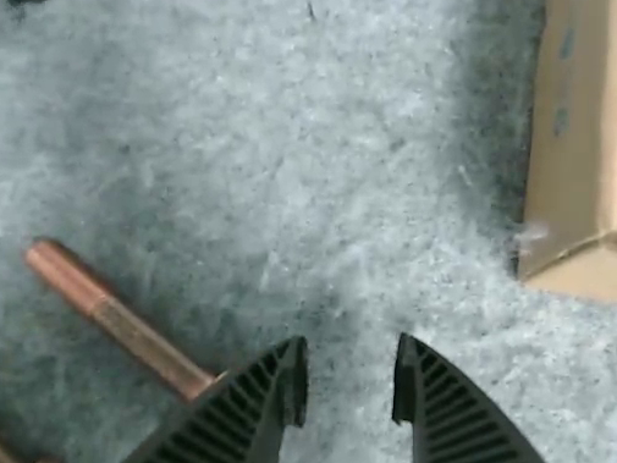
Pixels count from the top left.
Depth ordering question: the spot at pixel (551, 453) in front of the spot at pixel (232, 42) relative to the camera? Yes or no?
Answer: yes
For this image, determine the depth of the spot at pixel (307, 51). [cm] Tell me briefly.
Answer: The depth of the spot at pixel (307, 51) is 17.5 centimetres.
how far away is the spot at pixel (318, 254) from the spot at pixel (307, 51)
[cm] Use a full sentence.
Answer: The distance from the spot at pixel (307, 51) to the spot at pixel (318, 254) is 6.6 centimetres.
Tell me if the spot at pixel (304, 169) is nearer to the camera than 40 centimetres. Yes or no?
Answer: yes
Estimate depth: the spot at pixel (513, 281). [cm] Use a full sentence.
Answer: The distance from the camera to the spot at pixel (513, 281) is 15.0 centimetres.
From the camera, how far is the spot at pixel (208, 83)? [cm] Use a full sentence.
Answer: The distance from the camera to the spot at pixel (208, 83) is 17.3 centimetres.
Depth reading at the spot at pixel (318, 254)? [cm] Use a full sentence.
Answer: Judging by eye, the spot at pixel (318, 254) is 15.5 centimetres from the camera.
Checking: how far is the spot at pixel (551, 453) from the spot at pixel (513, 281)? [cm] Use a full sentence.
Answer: The distance from the spot at pixel (551, 453) to the spot at pixel (513, 281) is 4.6 centimetres.
